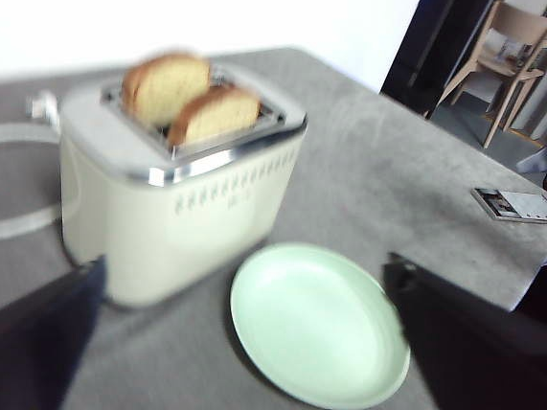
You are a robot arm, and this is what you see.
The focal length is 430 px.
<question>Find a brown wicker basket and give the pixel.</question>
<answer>The camera can't see the brown wicker basket from here.</answer>
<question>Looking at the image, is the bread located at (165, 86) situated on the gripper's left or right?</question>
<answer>For the bread located at (165, 86), it's left.</answer>
